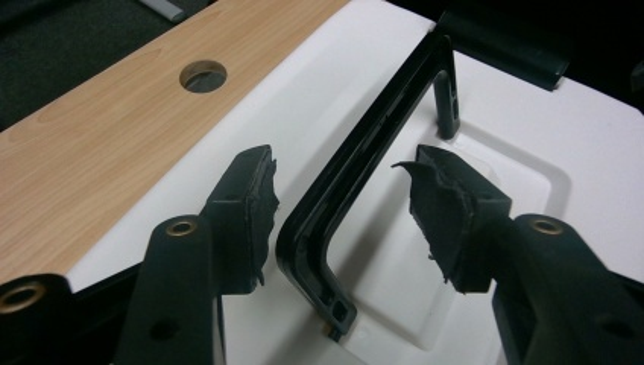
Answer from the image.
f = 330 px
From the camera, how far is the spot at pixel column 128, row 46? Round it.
126cm.
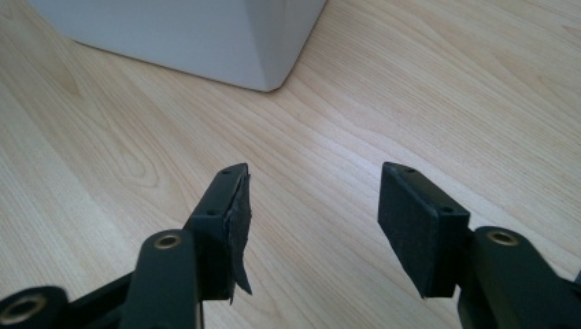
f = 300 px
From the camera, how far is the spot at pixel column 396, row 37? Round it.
23cm.
